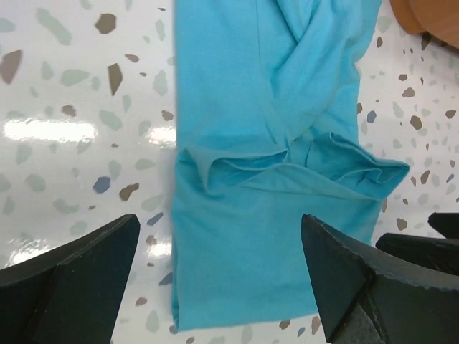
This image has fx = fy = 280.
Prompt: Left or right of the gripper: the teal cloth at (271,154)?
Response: right

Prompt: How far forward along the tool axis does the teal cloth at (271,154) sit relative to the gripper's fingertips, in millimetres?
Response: 84

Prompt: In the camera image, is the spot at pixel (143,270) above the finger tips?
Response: no

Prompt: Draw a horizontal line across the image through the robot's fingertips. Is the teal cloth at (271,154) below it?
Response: no

